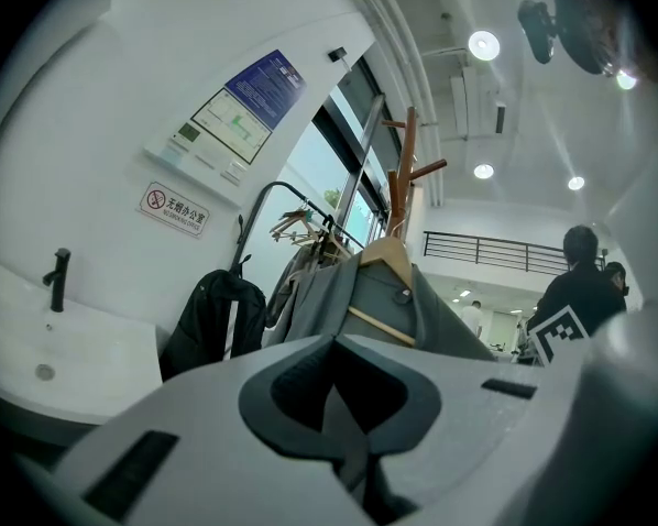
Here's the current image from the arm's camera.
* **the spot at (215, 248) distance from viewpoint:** 1.9 feet.
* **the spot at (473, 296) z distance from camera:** 13.4 feet.
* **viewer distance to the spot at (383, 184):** 7.4 feet.
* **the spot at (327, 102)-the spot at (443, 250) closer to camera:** The spot at (327, 102).
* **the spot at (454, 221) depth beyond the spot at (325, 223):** 10.3 feet.
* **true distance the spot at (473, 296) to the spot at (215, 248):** 20.0 feet.
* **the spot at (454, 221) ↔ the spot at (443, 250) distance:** 3.1 feet.
